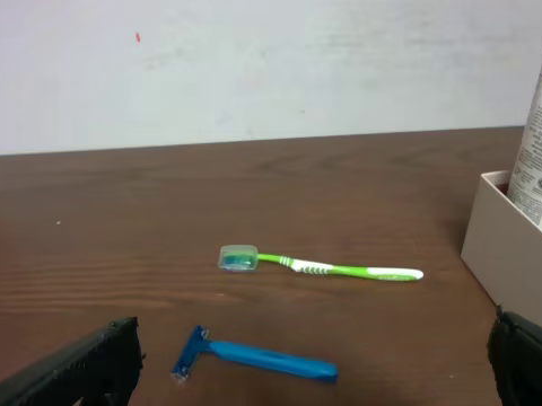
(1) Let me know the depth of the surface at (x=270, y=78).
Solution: 0.550m
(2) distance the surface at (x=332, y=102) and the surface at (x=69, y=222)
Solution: 0.394m
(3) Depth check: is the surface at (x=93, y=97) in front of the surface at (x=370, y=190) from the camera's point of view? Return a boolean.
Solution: False
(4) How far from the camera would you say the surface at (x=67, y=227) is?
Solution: 0.441m
